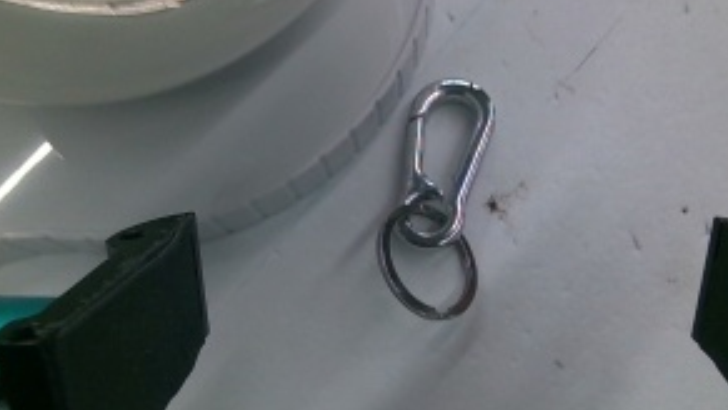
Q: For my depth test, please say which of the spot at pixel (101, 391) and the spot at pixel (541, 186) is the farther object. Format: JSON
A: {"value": "spot at pixel (541, 186)"}
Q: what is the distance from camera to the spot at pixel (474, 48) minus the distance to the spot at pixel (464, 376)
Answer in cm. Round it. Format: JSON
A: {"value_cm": 2}
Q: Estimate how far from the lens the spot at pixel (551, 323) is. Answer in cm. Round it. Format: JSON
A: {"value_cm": 13}
